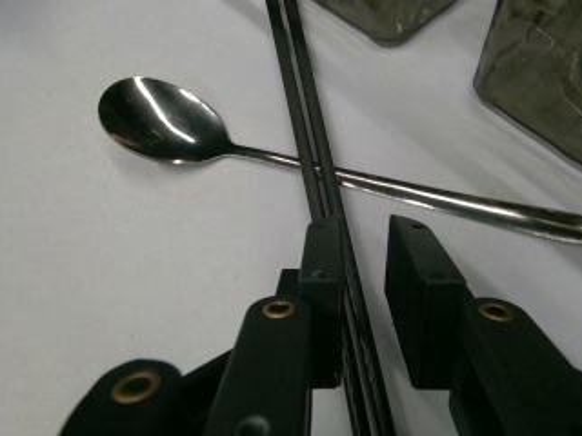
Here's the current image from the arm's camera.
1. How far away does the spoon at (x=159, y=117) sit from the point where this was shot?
16.2cm.
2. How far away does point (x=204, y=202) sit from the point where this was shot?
15.5cm.
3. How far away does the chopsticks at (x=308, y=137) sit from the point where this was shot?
15.7cm.
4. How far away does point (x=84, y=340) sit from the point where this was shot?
14.0cm.
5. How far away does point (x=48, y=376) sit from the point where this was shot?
13.7cm.
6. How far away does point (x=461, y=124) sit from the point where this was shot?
14.6cm.
